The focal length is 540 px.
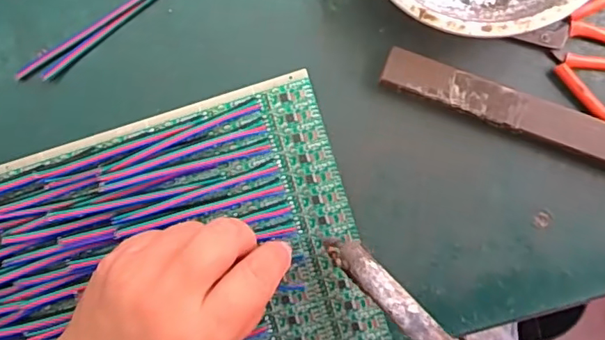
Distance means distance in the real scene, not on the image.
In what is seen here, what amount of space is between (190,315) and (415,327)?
0.322 ft

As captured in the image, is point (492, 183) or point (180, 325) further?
point (492, 183)

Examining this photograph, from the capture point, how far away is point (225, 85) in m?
0.306

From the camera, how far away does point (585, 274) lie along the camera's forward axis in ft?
1.022

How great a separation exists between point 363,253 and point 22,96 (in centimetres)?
21.4

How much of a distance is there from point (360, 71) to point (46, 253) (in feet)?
0.673

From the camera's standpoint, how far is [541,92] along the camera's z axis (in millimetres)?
306

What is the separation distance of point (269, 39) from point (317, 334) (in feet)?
0.553

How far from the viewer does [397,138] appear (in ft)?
1.008

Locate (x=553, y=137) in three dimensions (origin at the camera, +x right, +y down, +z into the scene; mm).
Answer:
(130, -18, 292)

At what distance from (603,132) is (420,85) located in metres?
0.096

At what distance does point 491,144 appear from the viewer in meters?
0.305

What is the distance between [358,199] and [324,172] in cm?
2.4

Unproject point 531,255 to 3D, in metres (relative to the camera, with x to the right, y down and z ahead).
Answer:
(0.124, 0.045, 0.312)

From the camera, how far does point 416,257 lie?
312mm

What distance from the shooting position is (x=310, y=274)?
30.8 centimetres

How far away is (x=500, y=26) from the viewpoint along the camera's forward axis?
26.5cm

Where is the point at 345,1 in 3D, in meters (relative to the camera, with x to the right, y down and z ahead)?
(0.024, -0.097, 0.303)

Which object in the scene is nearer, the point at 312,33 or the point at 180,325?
the point at 180,325

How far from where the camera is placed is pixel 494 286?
0.313 metres
